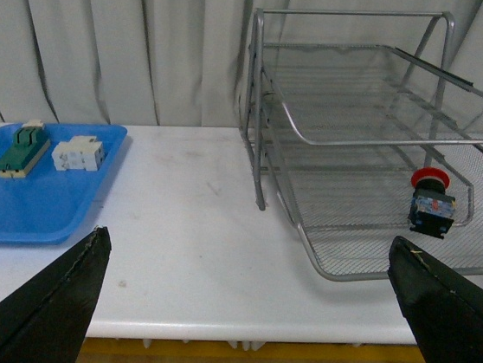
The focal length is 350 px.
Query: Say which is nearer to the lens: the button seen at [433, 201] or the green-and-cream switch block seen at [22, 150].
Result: The button, it seems.
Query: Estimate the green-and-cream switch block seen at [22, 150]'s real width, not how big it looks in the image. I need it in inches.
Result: Just about 2.2 inches.
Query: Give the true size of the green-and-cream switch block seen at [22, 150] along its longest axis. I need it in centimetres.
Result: Somewhere around 11.9 centimetres.
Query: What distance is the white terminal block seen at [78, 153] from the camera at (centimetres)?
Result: Estimated at 56.7 centimetres.
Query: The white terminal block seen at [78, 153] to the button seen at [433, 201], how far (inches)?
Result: Somewhere around 19.5 inches.
